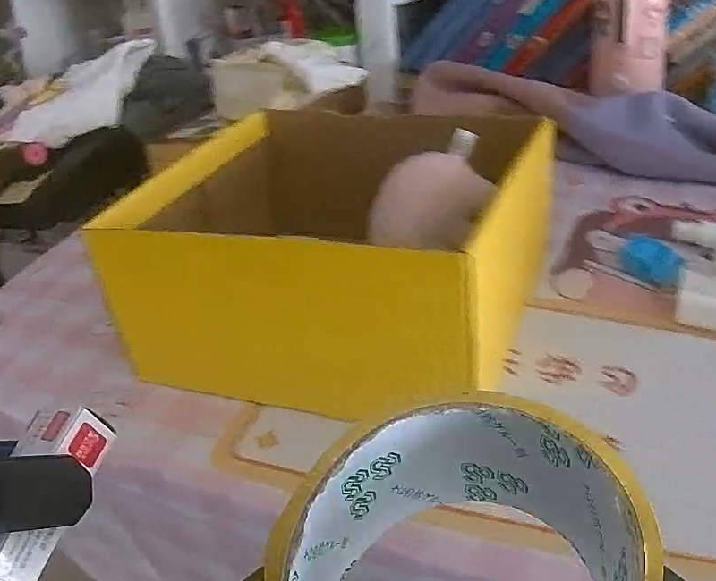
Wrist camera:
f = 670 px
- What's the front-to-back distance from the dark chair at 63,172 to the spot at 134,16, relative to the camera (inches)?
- 10.5 inches
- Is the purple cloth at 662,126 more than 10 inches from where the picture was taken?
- Yes
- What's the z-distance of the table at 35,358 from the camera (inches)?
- 19.2 inches
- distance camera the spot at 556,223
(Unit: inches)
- 22.2 inches
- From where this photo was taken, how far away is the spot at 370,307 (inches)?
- 12.8 inches
